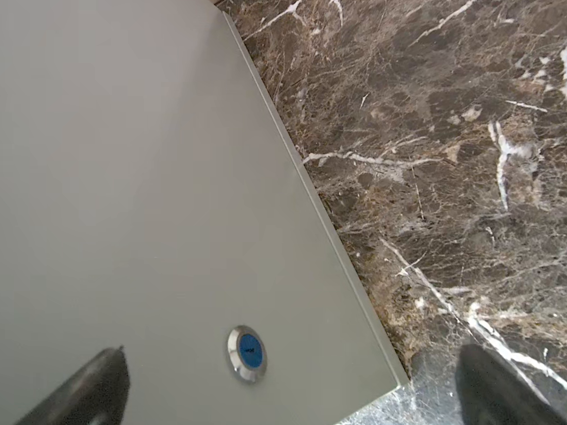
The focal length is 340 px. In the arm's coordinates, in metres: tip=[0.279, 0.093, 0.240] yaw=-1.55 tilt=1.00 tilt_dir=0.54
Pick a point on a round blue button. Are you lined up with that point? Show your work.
Round blue button: pixel (246, 352)
Going straight down, the gripper lands at: (469, 326)
Gap right in the picture ~ -0.067 m
Gap up in the picture ~ -0.006 m
Picture right, in the arm's axes = (cos(yaw), sin(yaw)) = (cos(-1.55), sin(-1.55)) = (0.021, -1.000)
Picture up, in the arm's axes = (-sin(yaw), cos(yaw)) = (1.000, 0.021)
Move = gap right * picture right + gap up * picture up = -0.067 * (0.021, -1.000) + (-0.006) * (1.000, 0.021) = (-0.007, 0.067) m
New position = tip + move = (0.279, 0.093) + (-0.007, 0.067) = (0.272, 0.160) m
Distance to move = sqrt((-0.007)**2 + 0.067**2) = 0.067 m
Lined up (within 0.02 m)? 0.067 >= 0.02, so no
